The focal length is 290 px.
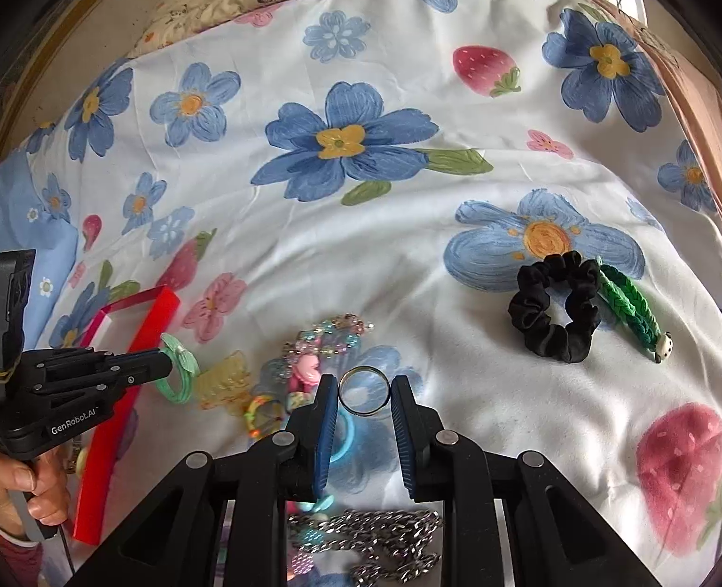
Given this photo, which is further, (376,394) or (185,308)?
(185,308)

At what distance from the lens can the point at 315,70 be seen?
37.2 cm

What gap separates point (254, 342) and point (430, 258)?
0.146 m

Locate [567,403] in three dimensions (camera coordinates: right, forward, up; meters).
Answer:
(0.111, 0.118, -0.057)

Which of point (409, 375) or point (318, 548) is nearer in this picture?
point (318, 548)

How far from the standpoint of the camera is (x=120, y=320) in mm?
310

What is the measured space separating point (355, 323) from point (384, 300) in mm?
26

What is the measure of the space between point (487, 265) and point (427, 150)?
0.221m

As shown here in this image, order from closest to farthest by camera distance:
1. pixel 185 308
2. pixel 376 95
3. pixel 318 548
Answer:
1. pixel 318 548
2. pixel 185 308
3. pixel 376 95

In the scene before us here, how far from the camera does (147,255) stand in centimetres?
40.2

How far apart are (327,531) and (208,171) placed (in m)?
0.541

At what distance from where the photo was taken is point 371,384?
16.3cm

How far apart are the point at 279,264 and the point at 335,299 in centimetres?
7.6

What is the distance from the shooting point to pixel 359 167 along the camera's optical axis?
0.350m

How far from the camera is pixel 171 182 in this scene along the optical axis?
44.2 centimetres

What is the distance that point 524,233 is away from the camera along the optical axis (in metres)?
0.209

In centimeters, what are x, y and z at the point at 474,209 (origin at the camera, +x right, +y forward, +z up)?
(10.6, 24.9, 7.9)

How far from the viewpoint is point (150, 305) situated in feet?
0.949

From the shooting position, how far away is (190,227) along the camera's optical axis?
389mm

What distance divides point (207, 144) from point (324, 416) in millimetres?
522

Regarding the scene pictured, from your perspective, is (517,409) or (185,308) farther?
(185,308)

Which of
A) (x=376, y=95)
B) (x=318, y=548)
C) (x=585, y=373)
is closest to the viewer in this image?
(x=318, y=548)

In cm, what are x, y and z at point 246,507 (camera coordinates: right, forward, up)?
(-2.5, 4.5, -4.5)
